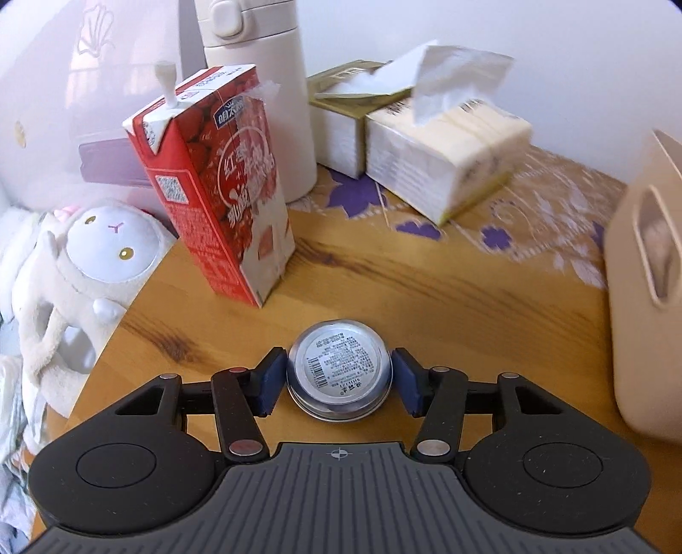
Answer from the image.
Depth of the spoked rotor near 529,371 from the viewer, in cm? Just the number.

not found

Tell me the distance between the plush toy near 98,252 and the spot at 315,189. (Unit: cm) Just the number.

27.4

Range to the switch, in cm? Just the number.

not in the image

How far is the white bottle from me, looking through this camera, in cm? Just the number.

19.9

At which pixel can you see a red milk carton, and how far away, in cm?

222,191, 12.8 cm

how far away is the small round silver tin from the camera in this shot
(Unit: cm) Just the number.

13.2

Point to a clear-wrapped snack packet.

not in frame

